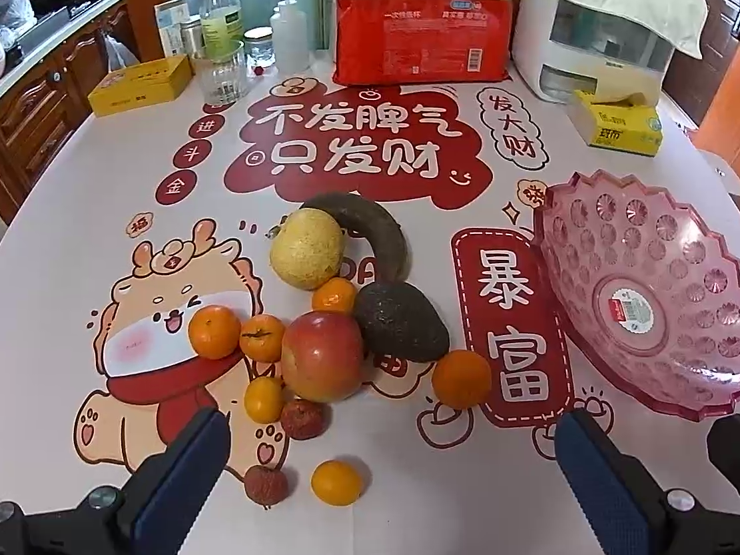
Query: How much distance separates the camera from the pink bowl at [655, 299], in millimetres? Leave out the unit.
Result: 376
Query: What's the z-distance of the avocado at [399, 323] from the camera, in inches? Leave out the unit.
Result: 12.0
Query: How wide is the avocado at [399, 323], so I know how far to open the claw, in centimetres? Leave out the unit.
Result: 6.6
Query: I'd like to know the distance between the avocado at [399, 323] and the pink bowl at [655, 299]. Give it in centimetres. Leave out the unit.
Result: 29.0
